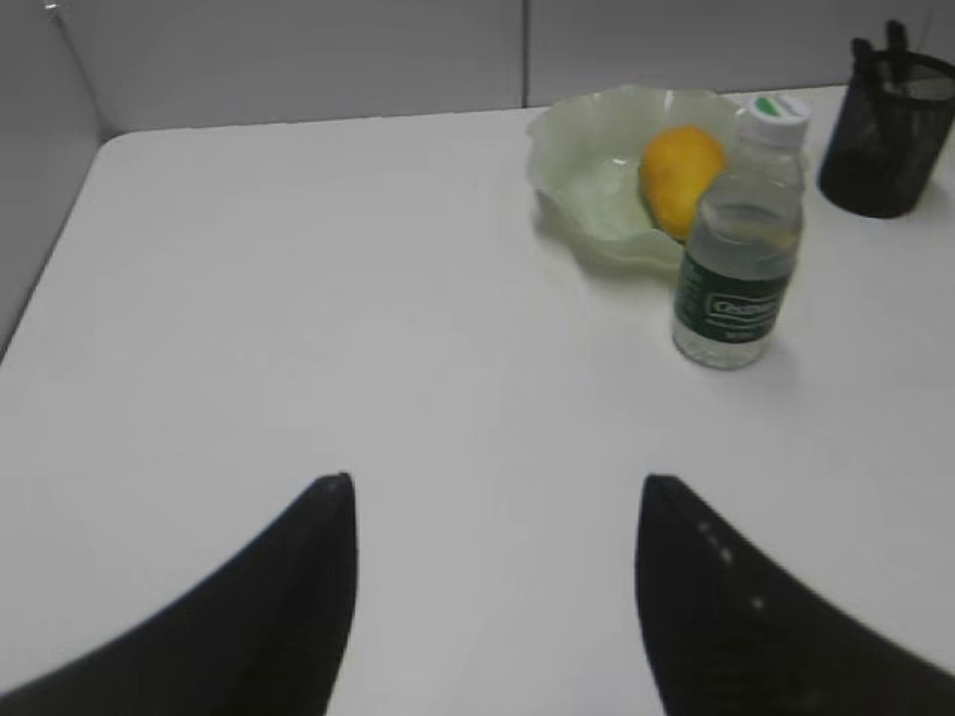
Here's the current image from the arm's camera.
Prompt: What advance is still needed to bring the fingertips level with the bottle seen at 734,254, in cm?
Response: 30.5 cm more.

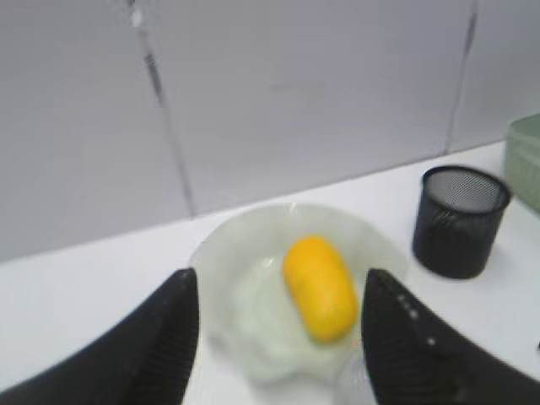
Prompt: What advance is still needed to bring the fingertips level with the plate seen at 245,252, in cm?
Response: 30.4 cm more.

